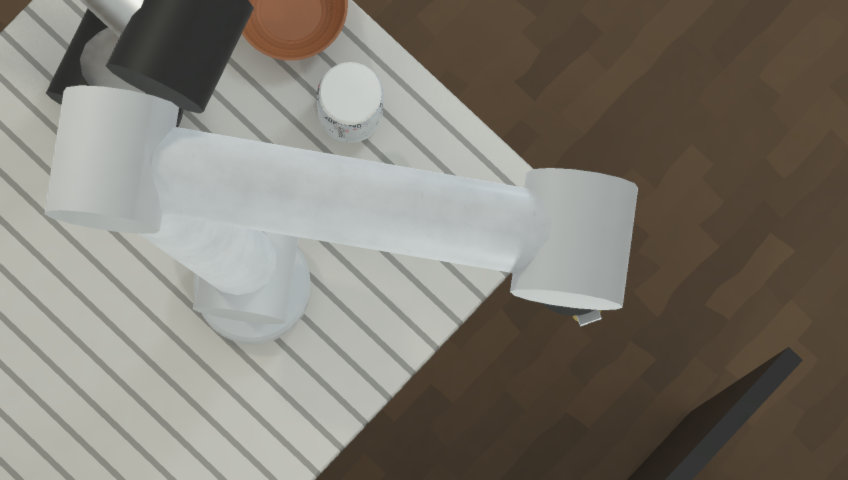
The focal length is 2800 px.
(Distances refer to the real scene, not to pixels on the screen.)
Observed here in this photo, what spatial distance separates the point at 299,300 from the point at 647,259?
813 mm

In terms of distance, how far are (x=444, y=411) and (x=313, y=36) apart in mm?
752

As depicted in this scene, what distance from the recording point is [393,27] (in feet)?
12.308

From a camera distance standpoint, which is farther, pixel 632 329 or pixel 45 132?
pixel 632 329

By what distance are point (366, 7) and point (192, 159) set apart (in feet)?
4.838

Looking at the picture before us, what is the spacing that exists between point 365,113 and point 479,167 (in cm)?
17.3

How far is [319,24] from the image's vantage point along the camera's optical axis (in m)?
3.102

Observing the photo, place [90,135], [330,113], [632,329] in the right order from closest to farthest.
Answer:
[90,135]
[330,113]
[632,329]

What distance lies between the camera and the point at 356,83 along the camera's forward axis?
2985mm

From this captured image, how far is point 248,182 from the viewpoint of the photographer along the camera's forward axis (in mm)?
2312

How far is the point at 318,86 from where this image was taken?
3003 mm

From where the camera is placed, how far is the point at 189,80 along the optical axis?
2.497 m

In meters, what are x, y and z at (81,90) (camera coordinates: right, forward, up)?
(-0.281, 2.296, 0.123)

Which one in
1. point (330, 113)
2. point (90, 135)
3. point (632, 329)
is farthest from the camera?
point (632, 329)

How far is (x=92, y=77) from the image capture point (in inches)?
110.46

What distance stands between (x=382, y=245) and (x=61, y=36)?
2.824 feet

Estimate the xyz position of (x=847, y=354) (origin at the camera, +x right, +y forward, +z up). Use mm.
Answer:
(561, 3705, -152)

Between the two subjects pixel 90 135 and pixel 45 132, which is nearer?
pixel 90 135

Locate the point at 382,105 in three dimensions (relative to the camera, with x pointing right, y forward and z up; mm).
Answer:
(-45, 3007, 144)

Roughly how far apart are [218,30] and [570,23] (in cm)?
131.1

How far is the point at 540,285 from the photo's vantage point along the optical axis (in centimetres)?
235.5

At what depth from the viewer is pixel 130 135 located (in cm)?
228.6

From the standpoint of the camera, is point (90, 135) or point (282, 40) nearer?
point (90, 135)
